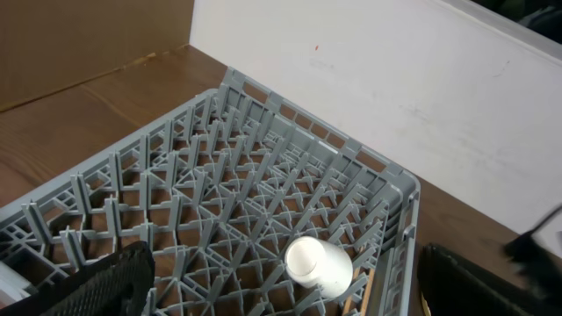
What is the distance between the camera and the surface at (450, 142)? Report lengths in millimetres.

672 mm.

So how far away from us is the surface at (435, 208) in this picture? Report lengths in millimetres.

679 mm.

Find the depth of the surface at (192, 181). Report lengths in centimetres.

48.1 cm.

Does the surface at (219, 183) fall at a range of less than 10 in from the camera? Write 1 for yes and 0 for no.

0

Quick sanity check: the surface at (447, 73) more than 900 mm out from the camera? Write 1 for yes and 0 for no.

0

